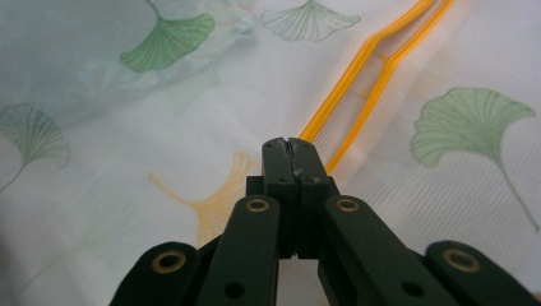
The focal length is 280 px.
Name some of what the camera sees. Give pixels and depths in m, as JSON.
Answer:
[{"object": "zipper", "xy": [366, 77], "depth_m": 0.143}]

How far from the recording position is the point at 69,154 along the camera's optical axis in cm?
15.5

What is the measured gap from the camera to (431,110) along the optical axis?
0.427ft

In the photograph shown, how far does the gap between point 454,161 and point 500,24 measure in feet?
0.275

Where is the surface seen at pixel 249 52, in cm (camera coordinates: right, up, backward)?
(-1.2, 5.8, -16.1)

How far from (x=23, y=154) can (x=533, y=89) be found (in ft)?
0.882

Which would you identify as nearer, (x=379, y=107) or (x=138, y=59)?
(x=379, y=107)

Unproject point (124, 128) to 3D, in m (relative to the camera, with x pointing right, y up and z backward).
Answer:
(-0.082, 0.014, -0.156)

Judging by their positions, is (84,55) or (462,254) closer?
(462,254)

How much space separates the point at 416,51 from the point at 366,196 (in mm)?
84

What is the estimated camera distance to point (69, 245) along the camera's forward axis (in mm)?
134

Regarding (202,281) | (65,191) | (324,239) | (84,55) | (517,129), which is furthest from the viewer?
(84,55)

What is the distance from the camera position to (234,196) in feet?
0.420

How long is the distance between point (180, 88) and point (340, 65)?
0.090 metres

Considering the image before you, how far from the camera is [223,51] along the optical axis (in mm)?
164

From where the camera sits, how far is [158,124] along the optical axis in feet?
0.502

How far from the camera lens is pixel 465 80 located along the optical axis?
0.438 feet

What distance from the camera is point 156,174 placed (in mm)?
141
